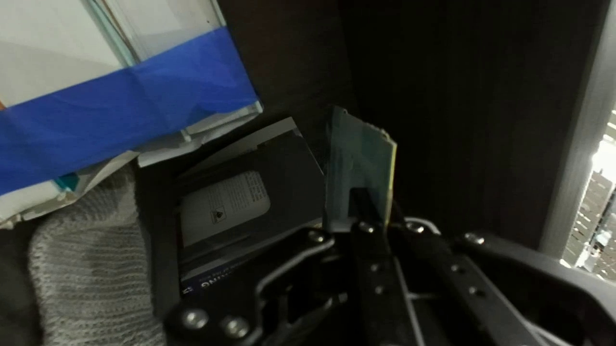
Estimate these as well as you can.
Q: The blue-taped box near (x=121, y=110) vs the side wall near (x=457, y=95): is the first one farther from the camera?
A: No.
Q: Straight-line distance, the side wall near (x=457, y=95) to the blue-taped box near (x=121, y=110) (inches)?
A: 9.9 in.
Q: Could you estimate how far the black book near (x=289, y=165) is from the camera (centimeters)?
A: 47.8 cm.
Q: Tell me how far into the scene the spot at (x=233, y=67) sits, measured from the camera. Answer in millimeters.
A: 226 mm.
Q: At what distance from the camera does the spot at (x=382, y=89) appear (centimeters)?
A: 45.5 cm.
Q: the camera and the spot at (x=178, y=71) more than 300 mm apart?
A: No.
